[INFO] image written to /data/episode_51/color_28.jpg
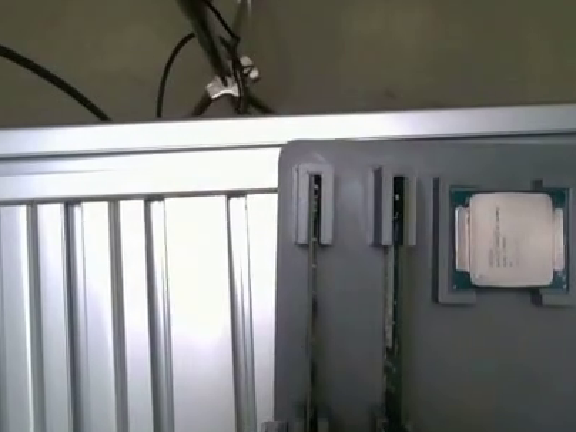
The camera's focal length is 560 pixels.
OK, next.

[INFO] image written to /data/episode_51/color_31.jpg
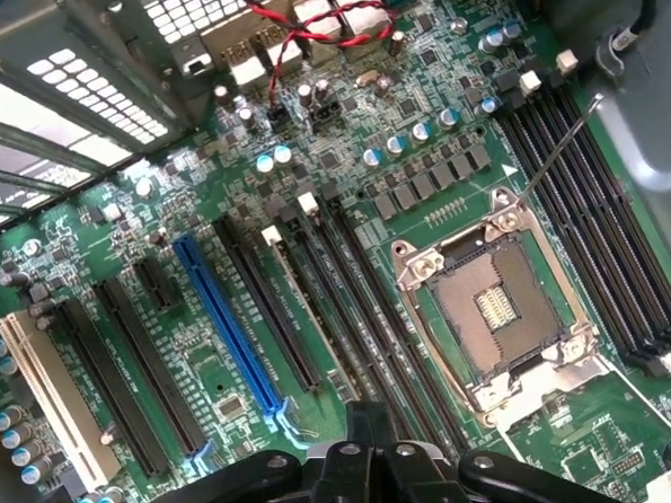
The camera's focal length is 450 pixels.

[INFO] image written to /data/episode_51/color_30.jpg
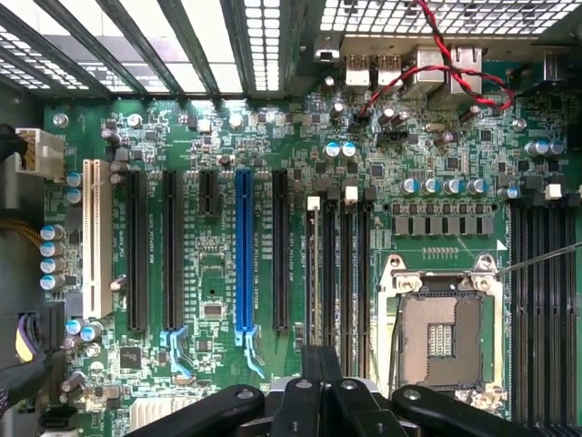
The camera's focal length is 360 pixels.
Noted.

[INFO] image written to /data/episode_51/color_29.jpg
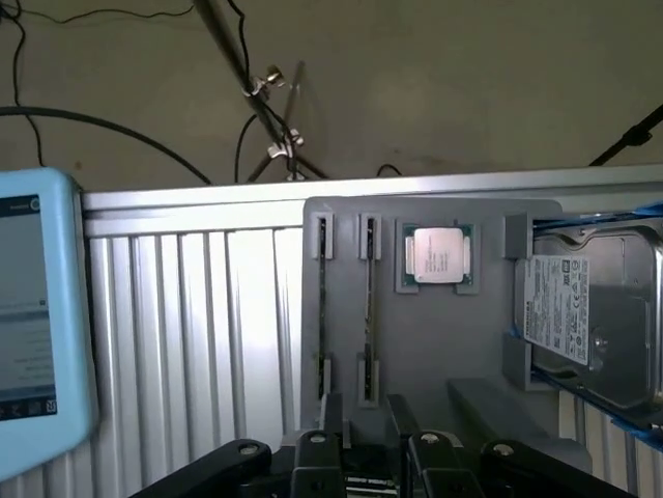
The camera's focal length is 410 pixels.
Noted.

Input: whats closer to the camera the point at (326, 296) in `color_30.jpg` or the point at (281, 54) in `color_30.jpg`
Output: The point at (281, 54) in `color_30.jpg` is the nearer one.
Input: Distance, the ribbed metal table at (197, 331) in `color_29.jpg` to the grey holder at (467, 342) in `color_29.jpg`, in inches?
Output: Roughly 9 in in a straight line.
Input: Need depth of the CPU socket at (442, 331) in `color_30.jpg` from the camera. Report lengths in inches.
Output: It's about 8 in away.
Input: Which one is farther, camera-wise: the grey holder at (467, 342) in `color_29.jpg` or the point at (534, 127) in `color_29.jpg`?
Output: Farther: the point at (534, 127) in `color_29.jpg`
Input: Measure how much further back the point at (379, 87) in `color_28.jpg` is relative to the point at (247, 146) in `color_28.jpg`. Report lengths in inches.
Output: Something like 34 in.
